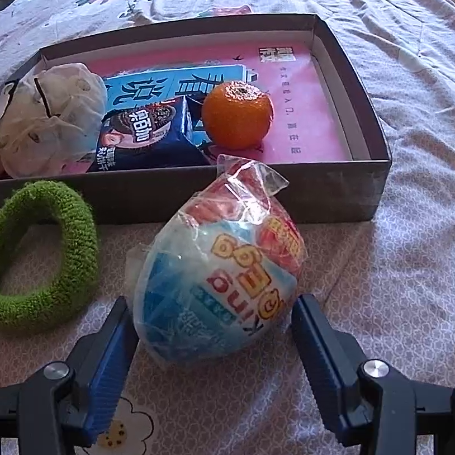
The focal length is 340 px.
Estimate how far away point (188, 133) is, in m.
0.172
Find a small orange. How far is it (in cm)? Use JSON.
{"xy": [238, 114], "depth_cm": 17.8}
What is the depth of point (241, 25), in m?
0.298
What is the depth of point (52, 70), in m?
0.195
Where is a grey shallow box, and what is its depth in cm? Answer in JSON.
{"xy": [326, 190], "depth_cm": 14.7}
